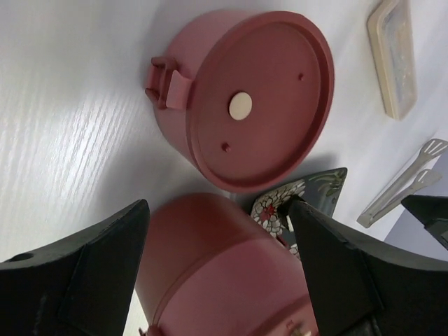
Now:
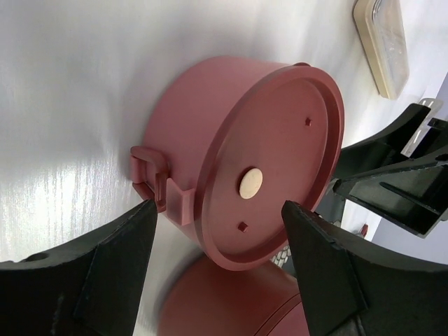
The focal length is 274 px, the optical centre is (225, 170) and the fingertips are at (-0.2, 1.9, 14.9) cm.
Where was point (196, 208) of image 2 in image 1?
[190, 97]
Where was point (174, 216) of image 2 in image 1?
[170, 101]
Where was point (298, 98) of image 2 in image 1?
[294, 47]
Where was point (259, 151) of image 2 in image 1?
[252, 79]
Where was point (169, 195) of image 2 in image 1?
[172, 84]
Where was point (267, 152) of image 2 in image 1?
[259, 84]
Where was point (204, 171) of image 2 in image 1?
[201, 70]
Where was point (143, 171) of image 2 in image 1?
[157, 78]
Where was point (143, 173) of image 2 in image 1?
[156, 81]
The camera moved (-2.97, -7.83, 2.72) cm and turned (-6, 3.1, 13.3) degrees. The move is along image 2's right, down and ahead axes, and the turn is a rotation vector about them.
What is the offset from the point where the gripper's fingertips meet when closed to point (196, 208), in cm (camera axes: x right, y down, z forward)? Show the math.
Match in image 1: (190, 97)
Lens distortion: small
Corrected for the turn = (190, 97) rotated by (6, -3.1, -13.3) degrees = (154, 77)
Parallax in y = 77 - 208 = -131 px
Pixels from centre = 77 - 170 = -93 px
Depth = (focal length · move down - pixels from centre · move ahead) / parallax = (274 · (-7.83) - (-93) · 2.72) / (-131) = (-2145.42 - (-252.96)) / (-131) = -1892.46 / (-131) = 14.4 cm
Right of the camera = (x - centre x) · depth / focal length = (196 - 225) · 14.4 / 274 = -1.5 cm
Down from the camera = (y - centre y) · depth / focal length = (208 - 170) · 14.4 / 274 = 2.0 cm
Offset = (right, down, depth) - fingertips = (-1.5, 2.0, 14.4) - (-0.2, 1.9, 14.9) = (-1.3, 0.1, -0.5) cm
Between the fingers? yes
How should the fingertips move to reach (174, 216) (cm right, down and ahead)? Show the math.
Match in image 1: (170, 101)
Lens distortion: small
Corrected for the turn = (170, 101) rotated by (6, -3.1, -13.3) degrees = (134, 86)
Parallax in y = 86 - 216 = -130 px
Pixels from centre = 86 - 170 = -84 px
Depth = (focal length · move down - pixels from centre · move ahead) / parallax = (274 · (-7.83) - (-84) · 2.72) / (-130) = (-2145.42 - (-228.48)) / (-130) = -1916.94 / (-130) = 14.7 cm
Right of the camera = (x - centre x) · depth / focal length = (174 - 225) · 14.7 / 274 = -2.7 cm
Down from the camera = (y - centre y) · depth / focal length = (216 - 170) · 14.7 / 274 = 2.5 cm
Offset = (right, down, depth) - fingertips = (-2.7, 2.5, 14.7) - (-0.2, 1.9, 14.9) = (-2.5, 0.6, -0.2) cm
Between the fingers? maybe
